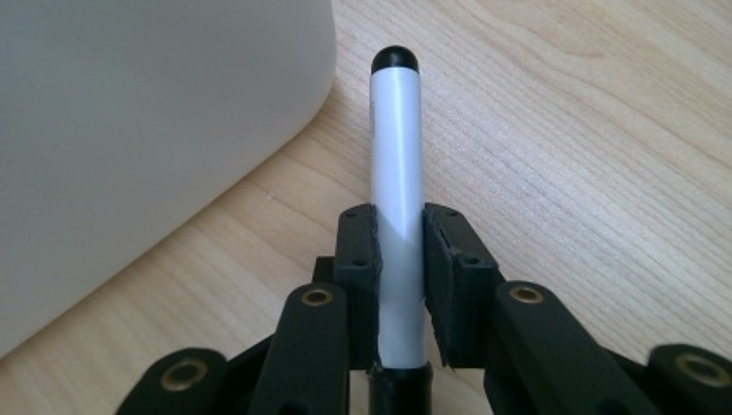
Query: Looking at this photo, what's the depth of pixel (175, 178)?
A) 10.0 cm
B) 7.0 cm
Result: A
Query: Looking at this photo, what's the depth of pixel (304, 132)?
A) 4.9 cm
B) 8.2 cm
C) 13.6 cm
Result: C
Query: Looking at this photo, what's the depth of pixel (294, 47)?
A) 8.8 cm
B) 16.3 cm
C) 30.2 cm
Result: A
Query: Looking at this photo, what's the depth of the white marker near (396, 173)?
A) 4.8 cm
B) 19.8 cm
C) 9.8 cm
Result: C
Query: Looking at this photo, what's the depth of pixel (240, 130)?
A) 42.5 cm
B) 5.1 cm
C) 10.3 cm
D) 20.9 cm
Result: C
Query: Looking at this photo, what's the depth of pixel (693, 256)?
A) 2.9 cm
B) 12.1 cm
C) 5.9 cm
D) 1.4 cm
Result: B
